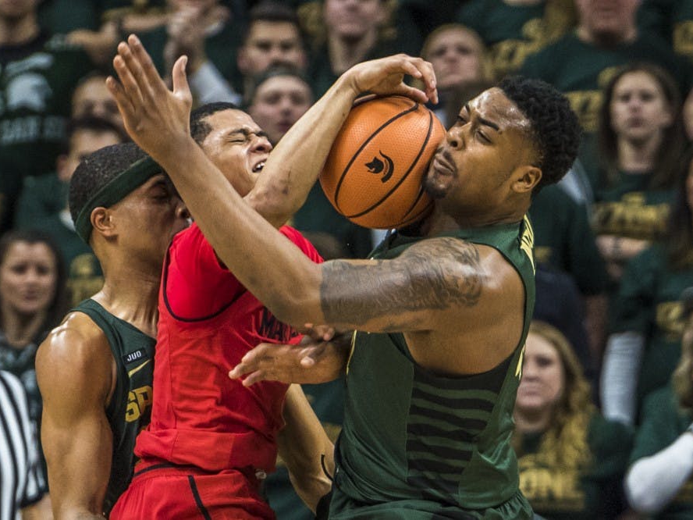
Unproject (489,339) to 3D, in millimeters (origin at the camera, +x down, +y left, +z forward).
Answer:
(206, -373, 6979)

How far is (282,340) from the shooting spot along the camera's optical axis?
7872mm

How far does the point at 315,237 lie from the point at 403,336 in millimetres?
5572

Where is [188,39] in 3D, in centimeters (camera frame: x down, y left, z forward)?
(-125, 89, 1513)

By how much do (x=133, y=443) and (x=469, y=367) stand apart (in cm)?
156

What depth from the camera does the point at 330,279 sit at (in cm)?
661

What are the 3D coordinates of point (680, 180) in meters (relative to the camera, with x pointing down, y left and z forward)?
(-0.38, -1.60, 12.80)

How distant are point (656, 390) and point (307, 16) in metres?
4.79

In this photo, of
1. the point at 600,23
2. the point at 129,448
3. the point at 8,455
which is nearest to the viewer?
the point at 129,448

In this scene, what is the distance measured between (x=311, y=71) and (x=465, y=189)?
8.31 metres

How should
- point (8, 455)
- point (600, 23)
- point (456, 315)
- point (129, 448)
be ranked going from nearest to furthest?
point (456, 315) → point (129, 448) → point (8, 455) → point (600, 23)

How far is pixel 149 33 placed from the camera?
622 inches

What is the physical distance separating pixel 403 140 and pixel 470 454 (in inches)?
33.5

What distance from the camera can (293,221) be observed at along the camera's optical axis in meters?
13.6

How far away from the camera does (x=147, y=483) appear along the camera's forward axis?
7573 mm

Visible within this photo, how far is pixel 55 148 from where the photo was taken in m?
16.1

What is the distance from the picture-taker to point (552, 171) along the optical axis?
23.9 ft

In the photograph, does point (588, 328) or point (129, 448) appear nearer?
point (129, 448)

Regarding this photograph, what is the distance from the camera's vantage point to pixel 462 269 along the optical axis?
677 centimetres

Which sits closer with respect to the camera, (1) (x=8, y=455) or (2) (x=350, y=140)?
(2) (x=350, y=140)

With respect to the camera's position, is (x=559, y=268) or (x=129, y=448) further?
(x=559, y=268)

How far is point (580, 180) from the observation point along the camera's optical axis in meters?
13.6

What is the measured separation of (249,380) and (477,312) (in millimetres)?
651
